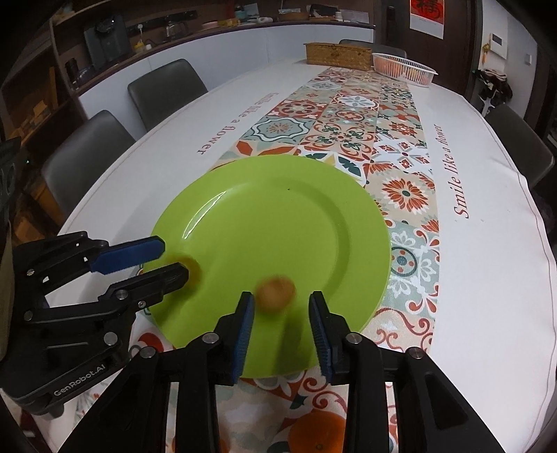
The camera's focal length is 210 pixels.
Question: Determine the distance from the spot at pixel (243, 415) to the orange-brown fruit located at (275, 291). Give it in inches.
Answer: I'd say 3.9 in.

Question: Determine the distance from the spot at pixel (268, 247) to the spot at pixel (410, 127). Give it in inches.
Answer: I'd say 13.7 in.

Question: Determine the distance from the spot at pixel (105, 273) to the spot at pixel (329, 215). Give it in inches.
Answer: I'd say 7.5 in.

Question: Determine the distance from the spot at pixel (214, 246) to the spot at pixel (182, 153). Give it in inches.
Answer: I'd say 8.5 in.

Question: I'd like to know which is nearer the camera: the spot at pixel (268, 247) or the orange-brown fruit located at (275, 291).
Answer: It's the orange-brown fruit located at (275, 291).

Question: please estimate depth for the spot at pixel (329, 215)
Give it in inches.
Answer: The depth is 7.6 in.

